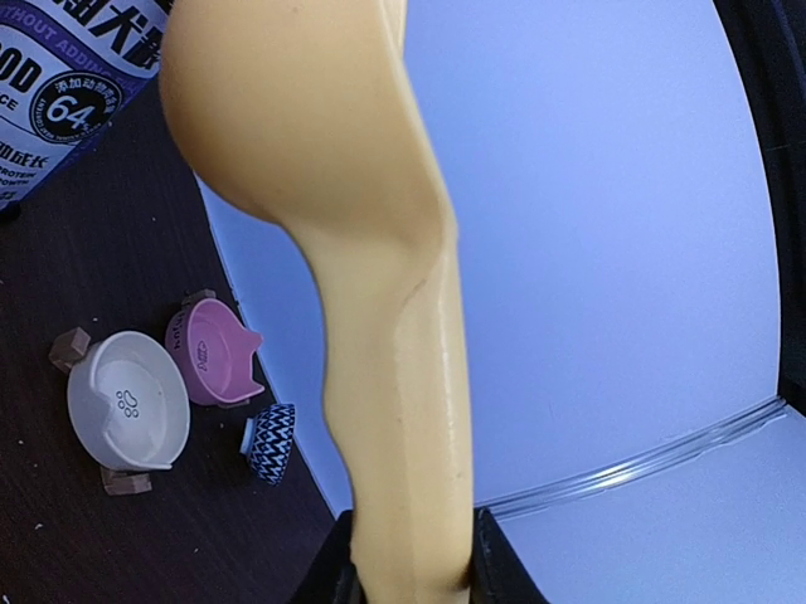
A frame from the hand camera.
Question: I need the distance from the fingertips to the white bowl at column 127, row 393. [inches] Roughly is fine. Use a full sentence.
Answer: From the fingertips, the distance to the white bowl at column 127, row 393 comes to 14 in.

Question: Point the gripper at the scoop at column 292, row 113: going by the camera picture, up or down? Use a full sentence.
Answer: To be aimed dead at the scoop at column 292, row 113, I should move in my camera view up.

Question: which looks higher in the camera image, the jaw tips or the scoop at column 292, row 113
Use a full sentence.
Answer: The scoop at column 292, row 113 is higher in the camera image.

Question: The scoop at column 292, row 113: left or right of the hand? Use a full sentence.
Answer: The lateral correction needed for the scoop at column 292, row 113 is to the left.

